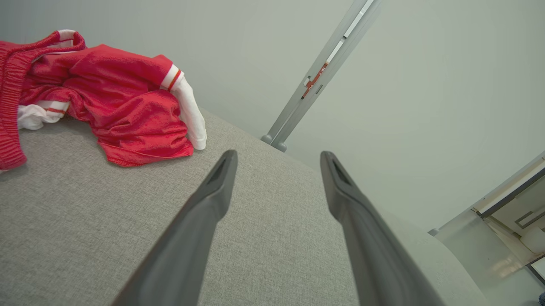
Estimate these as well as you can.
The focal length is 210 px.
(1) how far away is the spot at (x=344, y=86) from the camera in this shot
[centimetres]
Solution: 70.3 centimetres
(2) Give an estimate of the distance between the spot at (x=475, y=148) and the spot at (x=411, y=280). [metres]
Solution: 1.077 metres
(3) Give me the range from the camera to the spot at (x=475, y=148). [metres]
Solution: 0.798 metres
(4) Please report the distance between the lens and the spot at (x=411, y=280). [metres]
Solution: 0.052 metres
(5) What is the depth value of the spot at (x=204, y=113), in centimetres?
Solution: 43.2 centimetres
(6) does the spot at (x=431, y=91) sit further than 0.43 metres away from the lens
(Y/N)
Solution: Y
